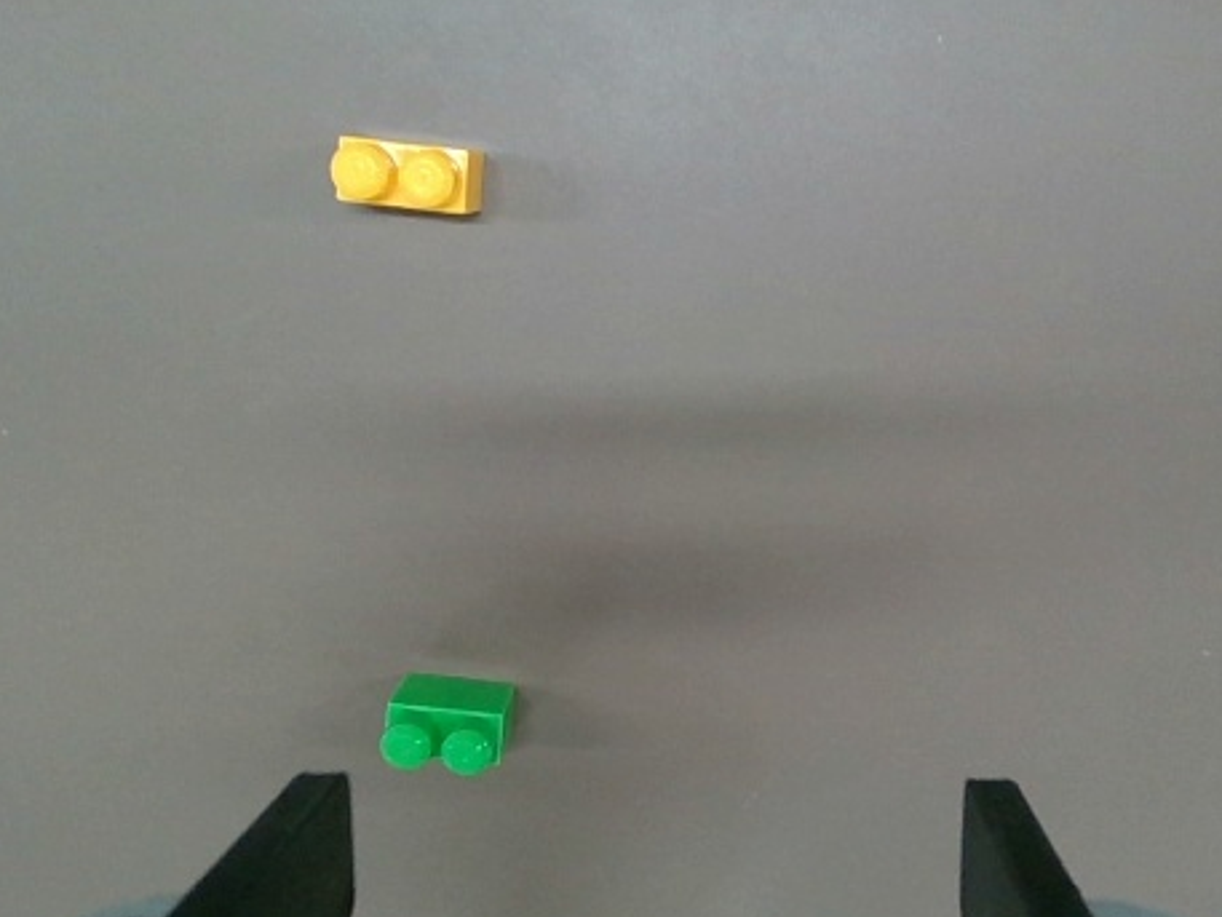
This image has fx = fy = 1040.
[request] For a two-finger grasp, how wide is the green two-stud brick, in millimetres?
[reply] 67 millimetres
[request] What's the range from the camera to the green two-stud brick, in millimetres?
[reply] 553 millimetres
